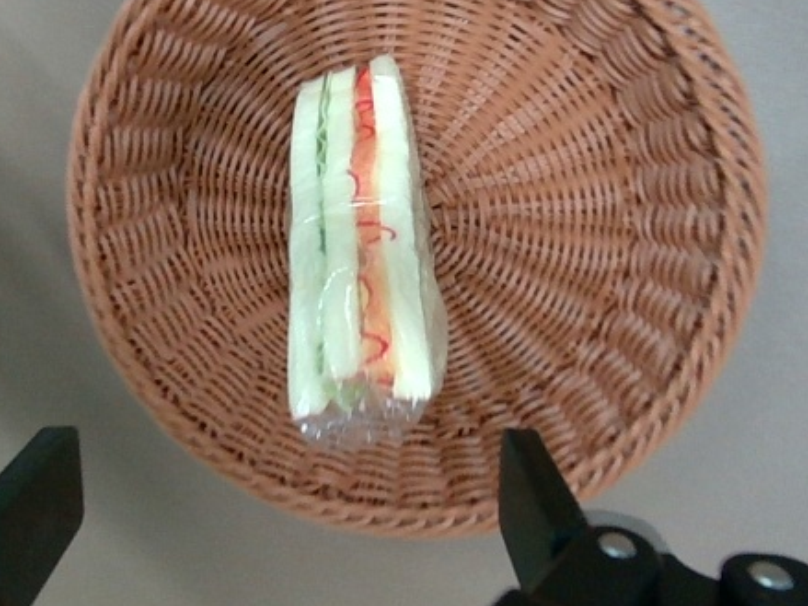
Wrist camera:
<question>Should the end effector go left or right so it's aligned with the round reddish-brown basket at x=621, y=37?
A: right
B: left</question>
<answer>A</answer>
<question>Robot: what's my move to the sandwich in my own frame, on all axes?
A: right: 2 cm, down: 2 cm, forward: 11 cm
B: right: 2 cm, up: 2 cm, forward: 11 cm</question>
<answer>B</answer>
<question>How far in the gripper's pointing direction does the round reddish-brown basket lie beyond the fingertips?
A: 15 cm
B: 8 cm
C: 2 cm
D: 4 cm</question>
<answer>A</answer>
